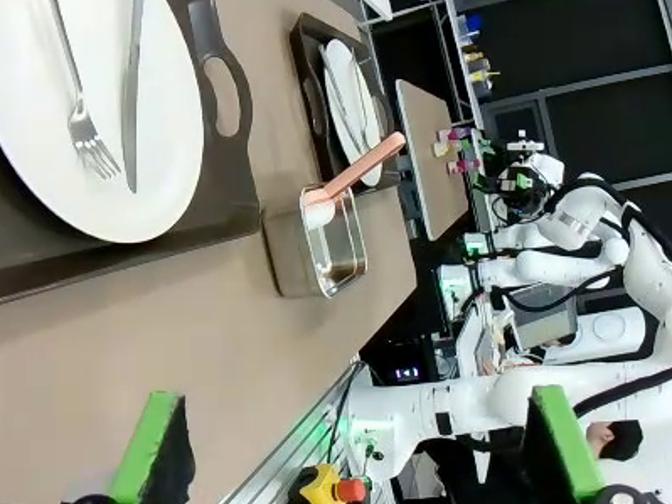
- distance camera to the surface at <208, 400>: 50.9 centimetres
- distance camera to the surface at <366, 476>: 111.9 centimetres
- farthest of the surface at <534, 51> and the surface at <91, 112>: the surface at <534, 51>
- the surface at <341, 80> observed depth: 99.6 centimetres
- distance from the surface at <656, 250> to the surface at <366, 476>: 73.1 centimetres
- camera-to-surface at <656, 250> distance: 113.0 centimetres
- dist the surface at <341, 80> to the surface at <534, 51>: 423.8 centimetres
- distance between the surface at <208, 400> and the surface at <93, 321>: 14.6 centimetres
